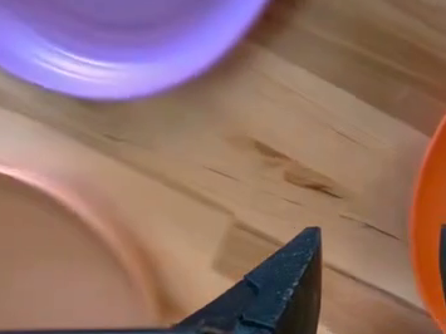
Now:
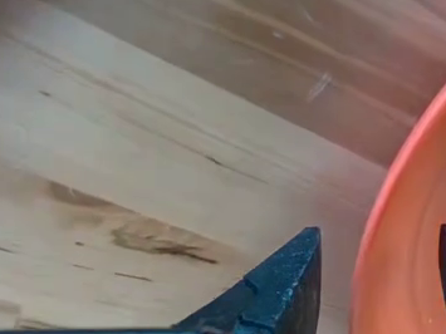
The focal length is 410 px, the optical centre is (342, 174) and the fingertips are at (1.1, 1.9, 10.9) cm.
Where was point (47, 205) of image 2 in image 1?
[253, 155]
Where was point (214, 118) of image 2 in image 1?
[344, 110]
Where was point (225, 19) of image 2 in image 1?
[354, 56]
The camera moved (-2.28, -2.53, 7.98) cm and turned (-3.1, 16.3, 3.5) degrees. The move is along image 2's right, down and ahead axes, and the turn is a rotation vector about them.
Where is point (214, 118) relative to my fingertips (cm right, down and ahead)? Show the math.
Match in image 1: (344, 110)
Lens distortion: small
With the camera's turn undone = (344, 110) rotated by (3.1, -16.3, -3.5) degrees = (219, 87)
Shift in y = 87 - 118 = -31 px
Pixels from centre = 87 - 174 = -87 px
Depth = (focal length * move down - pixels from centre * move ahead) / shift = (410 * (-2.53) - (-87) * 7.98) / (-31) = (-1037.3 - (-694.26)) / (-31) = -343.04 / (-31) = 11.1 cm
Right of the camera = (x - centre x) * depth / focal length = (214 - 342) * 11.1 / 410 = -3.5 cm
Down from the camera = (y - centre y) * depth / focal length = (118 - 174) * 11.1 / 410 = -1.5 cm
Offset = (right, down, depth) - fingertips = (-3.5, -1.5, 11.1) - (1.1, 1.9, 10.9) = (-4.6, -3.4, 0.2) cm
Would closing now pinch that exact spot? no
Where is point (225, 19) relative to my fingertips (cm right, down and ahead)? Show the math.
Match in image 1: (354, 56)
Lens distortion: small
With the camera's turn undone = (354, 56) rotated by (3.1, -16.3, -3.5) degrees = (226, 30)
Shift in y = 30 - 19 = 11 px
Pixels from centre = 30 - 174 = -144 px
Depth = (focal length * move down - pixels from centre * move ahead) / shift = (410 * (-2.53) - (-144) * 7.98) / 11 = (-1037.3 - (-1149.12)) / 11 = 111.82 / 11 = 10.2 cm
Right of the camera = (x - centre x) * depth / focal length = (225 - 342) * 10.2 / 410 = -2.9 cm
Down from the camera = (y - centre y) * depth / focal length = (19 - 174) * 10.2 / 410 = -3.9 cm
Offset = (right, down, depth) - fingertips = (-2.9, -3.9, 10.2) - (1.1, 1.9, 10.9) = (-4.0, -5.8, -0.7) cm
Would closing now pinch that exact spot? no
